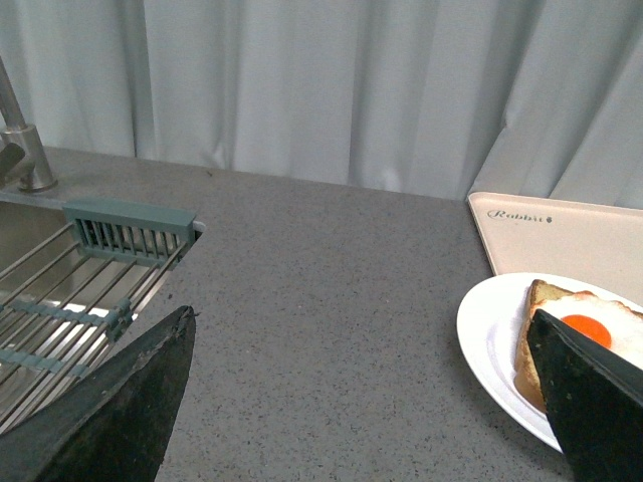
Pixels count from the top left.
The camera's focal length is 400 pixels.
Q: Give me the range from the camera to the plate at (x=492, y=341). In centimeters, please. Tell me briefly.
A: Somewhere near 39.0cm.
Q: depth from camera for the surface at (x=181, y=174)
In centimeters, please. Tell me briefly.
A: Depth: 69.5cm.
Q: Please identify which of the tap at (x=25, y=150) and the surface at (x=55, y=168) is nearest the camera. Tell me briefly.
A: Should be the tap at (x=25, y=150).
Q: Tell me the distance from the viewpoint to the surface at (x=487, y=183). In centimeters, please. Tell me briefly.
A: Maybe 65.1cm.
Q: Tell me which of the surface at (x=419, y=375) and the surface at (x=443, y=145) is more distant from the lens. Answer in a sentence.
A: The surface at (x=443, y=145) lies farther out.
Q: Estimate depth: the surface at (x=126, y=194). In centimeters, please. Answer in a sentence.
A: The surface at (x=126, y=194) sits about 62.9cm away.
